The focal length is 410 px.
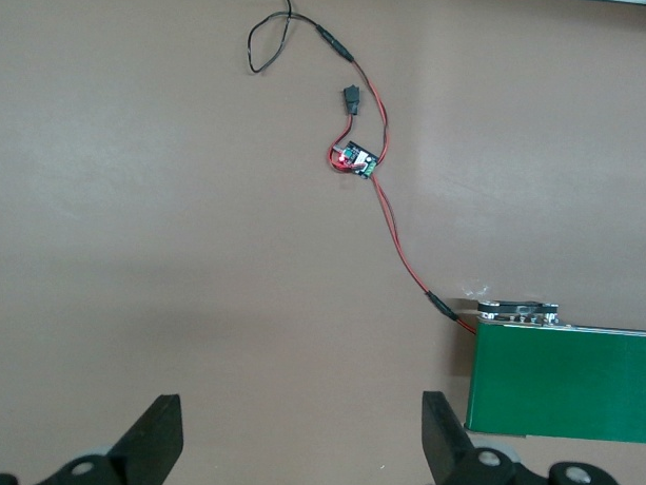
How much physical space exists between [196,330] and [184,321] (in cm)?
2.2

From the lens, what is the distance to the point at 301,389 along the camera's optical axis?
1.987ft

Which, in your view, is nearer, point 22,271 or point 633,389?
point 633,389

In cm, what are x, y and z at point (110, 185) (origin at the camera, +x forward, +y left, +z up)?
(58.2, 30.2, 8.1)

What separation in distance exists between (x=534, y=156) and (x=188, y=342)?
0.571 m

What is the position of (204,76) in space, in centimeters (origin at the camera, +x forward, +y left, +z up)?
(57.2, 16.4, 23.1)

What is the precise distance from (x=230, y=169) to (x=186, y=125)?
0.281 ft

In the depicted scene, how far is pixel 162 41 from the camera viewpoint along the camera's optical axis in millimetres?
568

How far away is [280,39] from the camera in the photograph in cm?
56.8

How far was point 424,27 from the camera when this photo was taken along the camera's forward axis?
1.862ft

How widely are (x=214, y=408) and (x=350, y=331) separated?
0.234m

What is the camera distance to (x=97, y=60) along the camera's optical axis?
569mm

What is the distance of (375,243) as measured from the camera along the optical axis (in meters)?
0.590

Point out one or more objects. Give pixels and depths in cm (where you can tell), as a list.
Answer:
- red wire (395,238)
- small circuit board (355,160): 57.0 cm

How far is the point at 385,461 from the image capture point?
0.614 m

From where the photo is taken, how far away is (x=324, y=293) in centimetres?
59.6
